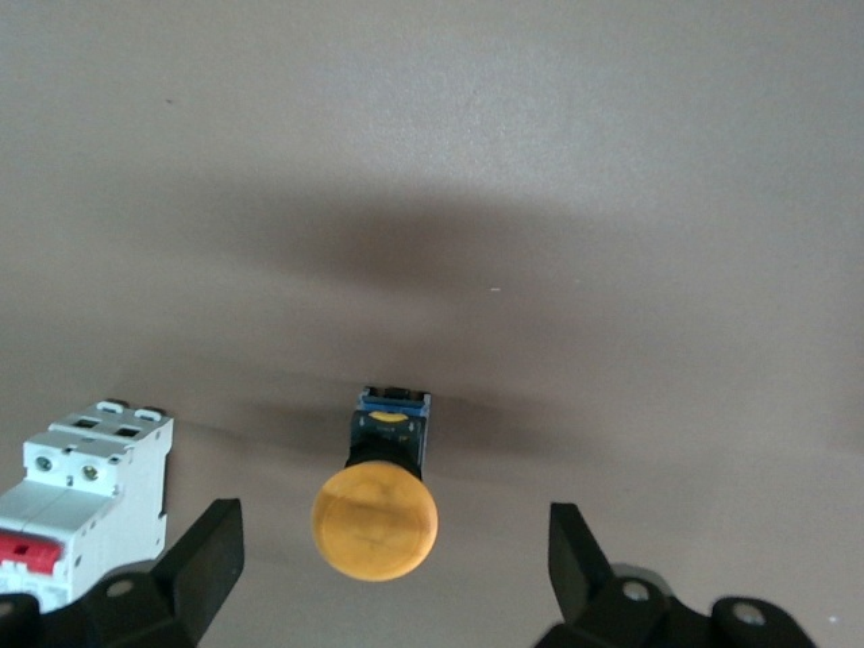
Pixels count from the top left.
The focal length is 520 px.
Q: How far is the yellow-orange mushroom-cap push-button @ <373, 512> from me, looking through this camera?
A: 15.6cm B: 32.8cm C: 22.6cm D: 47.7cm
A: A
Q: In order to align with the white circuit breaker, should the arm translate left or right?
A: left B: right
A: A
Q: Can you confirm the jaws are lined up with the yellow button @ <385, 417> to within 4cm?
A: No B: Yes
A: B
Q: How far do the fingertips need to slide left or right to match up with the yellow-orange mushroom-cap push-button @ <373, 512>?
A: 0.8cm left
